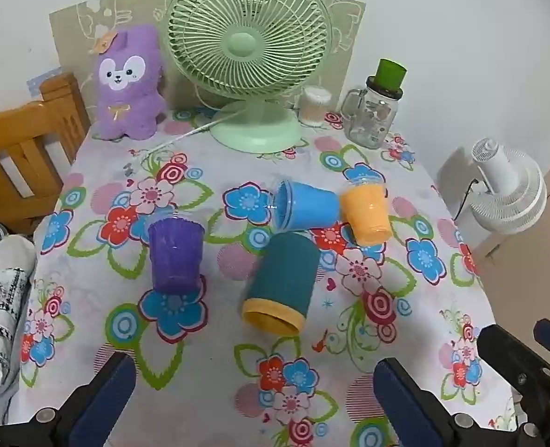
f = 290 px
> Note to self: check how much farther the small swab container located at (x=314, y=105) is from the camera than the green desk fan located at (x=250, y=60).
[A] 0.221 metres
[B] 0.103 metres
A
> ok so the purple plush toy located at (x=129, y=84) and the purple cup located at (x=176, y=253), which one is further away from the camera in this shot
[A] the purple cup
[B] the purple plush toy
B
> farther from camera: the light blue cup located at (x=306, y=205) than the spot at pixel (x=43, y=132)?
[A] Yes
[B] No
B
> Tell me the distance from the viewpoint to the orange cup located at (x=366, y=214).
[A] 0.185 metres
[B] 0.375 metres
B
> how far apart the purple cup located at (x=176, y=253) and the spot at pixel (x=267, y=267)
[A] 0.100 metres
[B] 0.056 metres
A
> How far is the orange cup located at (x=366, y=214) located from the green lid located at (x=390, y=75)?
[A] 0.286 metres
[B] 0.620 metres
A
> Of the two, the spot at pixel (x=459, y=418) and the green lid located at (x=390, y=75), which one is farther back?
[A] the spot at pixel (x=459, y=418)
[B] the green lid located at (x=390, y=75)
B
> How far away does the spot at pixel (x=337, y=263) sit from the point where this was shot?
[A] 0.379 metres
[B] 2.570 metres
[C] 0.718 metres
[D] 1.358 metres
A
